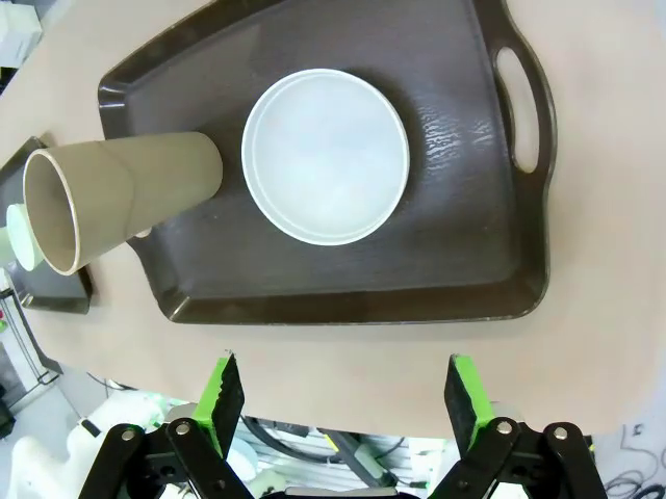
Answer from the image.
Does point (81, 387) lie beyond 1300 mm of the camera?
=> yes
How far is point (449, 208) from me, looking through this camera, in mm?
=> 267 mm
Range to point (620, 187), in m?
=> 0.213 m
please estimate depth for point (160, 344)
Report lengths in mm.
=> 476 mm
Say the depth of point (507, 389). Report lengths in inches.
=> 12.0 in
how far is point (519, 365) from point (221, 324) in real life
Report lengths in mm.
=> 288 mm
